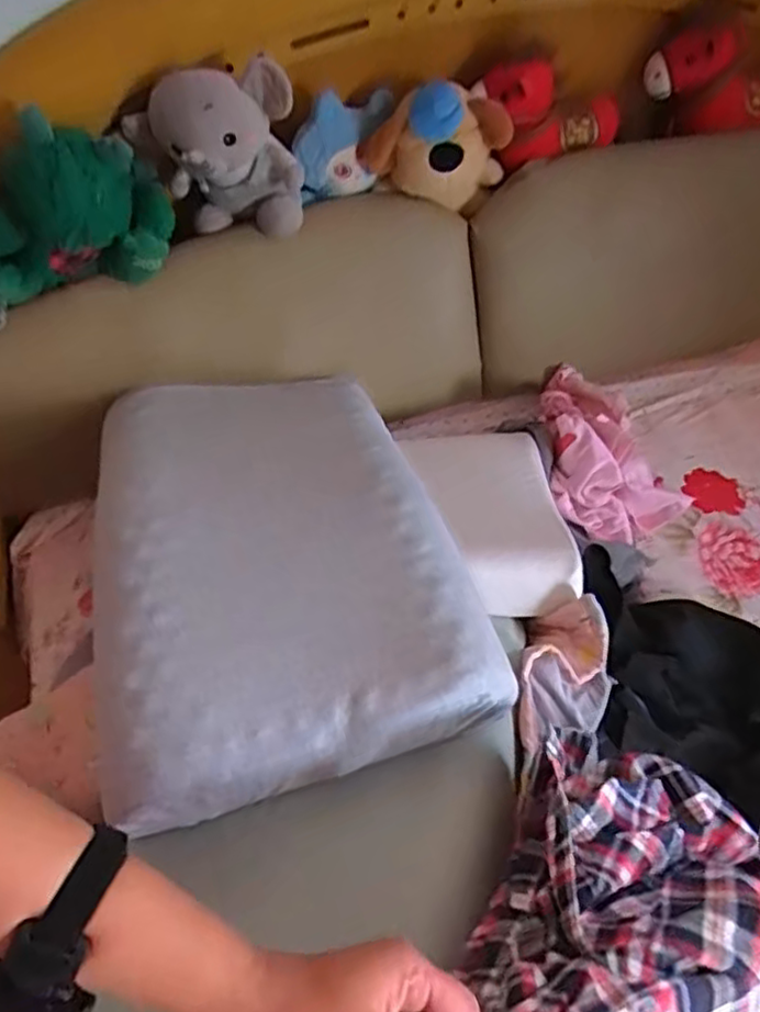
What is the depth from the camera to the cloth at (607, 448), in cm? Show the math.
Edge pixels: (552, 370), (659, 529)
True size across the view ≈ 27.8 cm
Apparent size = sqrt((659 - 552)^2 + (529 - 370)^2) = 192 px
Focal length ≈ 730 px
Depth = focal length * true size / apparent size = 730 * 27.8 / 192 = 105.7 cm
